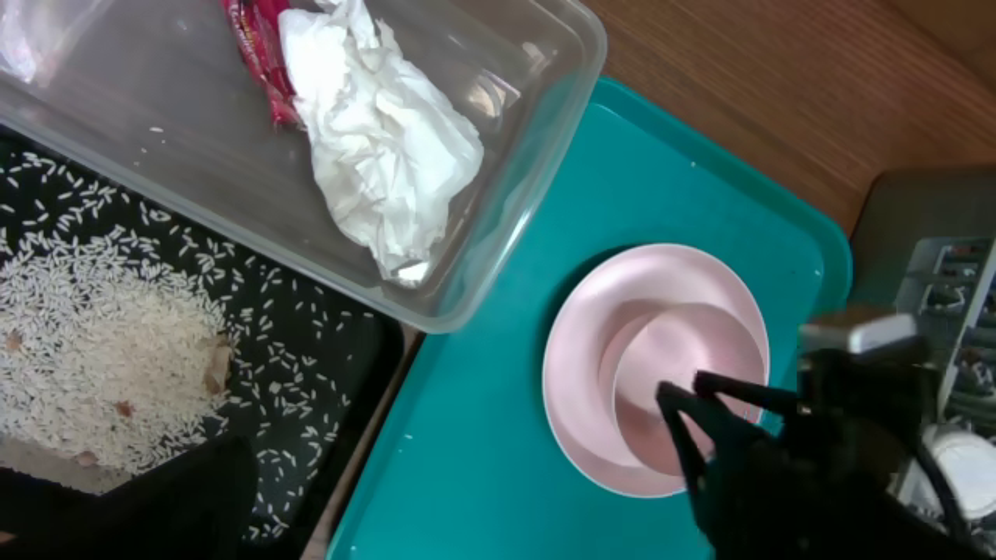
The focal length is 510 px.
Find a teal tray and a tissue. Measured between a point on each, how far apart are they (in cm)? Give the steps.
Teal tray: at (472, 490), depth ≈ 35.9 cm
Tissue: at (396, 145), depth ≈ 30.1 cm
Gap in the image plane ≈ 23.4 cm
Depth gap = 35.9 - 30.1 = 5.8 cm
Total distance = √(gap in the image plane² + depth gap²) = √(23.4² + 5.8²) = 24.1 cm
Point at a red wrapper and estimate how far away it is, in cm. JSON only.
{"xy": [257, 31], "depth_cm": 27.2}
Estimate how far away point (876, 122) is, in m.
0.44
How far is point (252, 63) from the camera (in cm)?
27.6
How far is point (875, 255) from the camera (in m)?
0.41
